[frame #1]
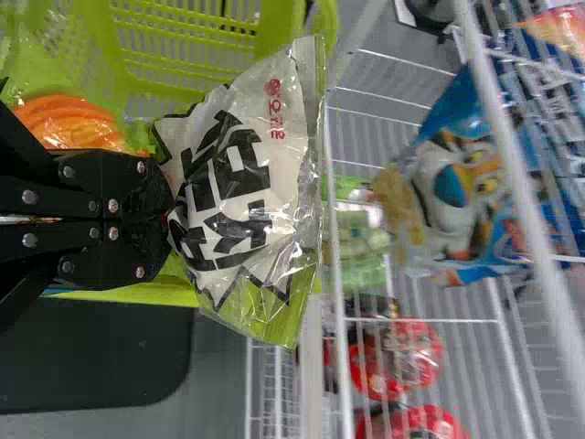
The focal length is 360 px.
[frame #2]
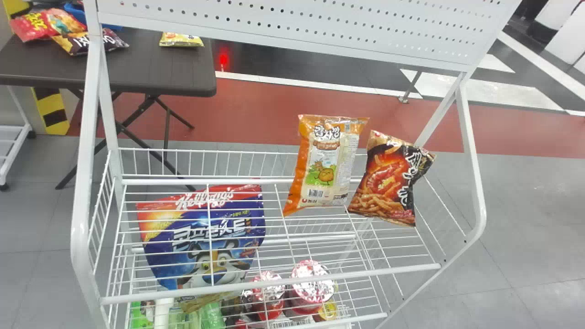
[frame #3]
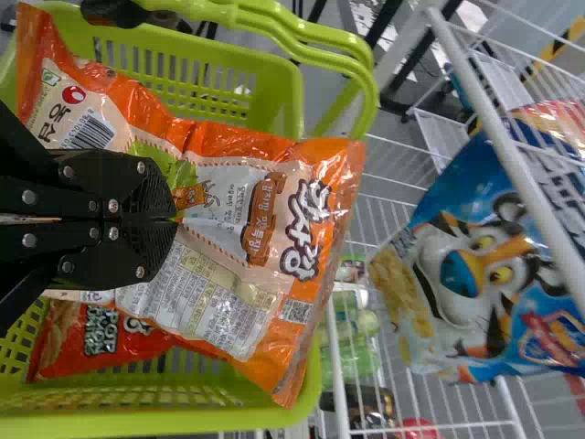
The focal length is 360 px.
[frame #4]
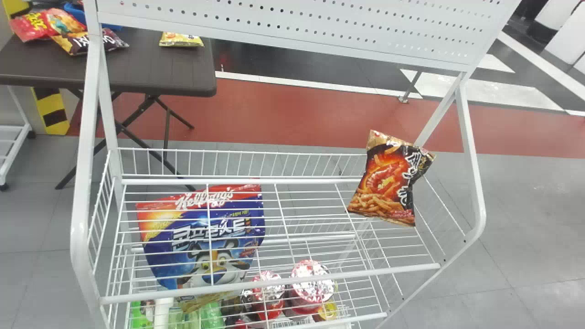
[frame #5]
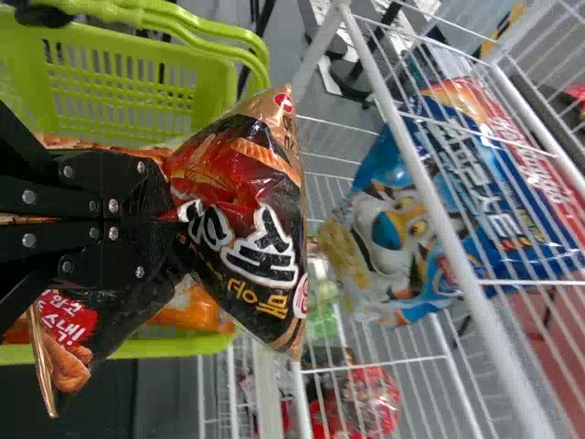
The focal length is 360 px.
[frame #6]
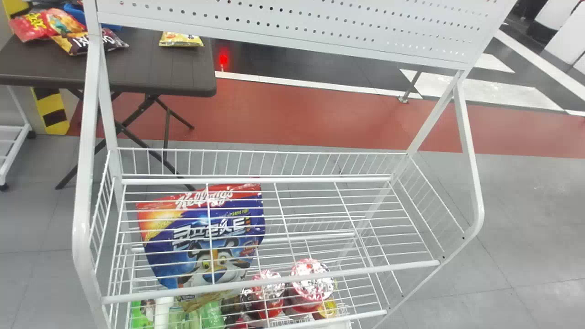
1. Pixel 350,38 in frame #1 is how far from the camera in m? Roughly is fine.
0.47 m.
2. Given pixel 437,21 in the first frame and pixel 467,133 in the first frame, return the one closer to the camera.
Pixel 467,133 in the first frame.
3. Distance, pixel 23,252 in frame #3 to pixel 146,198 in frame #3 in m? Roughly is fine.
0.06 m.
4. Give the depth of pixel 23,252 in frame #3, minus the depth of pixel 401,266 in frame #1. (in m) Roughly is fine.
-0.39 m.
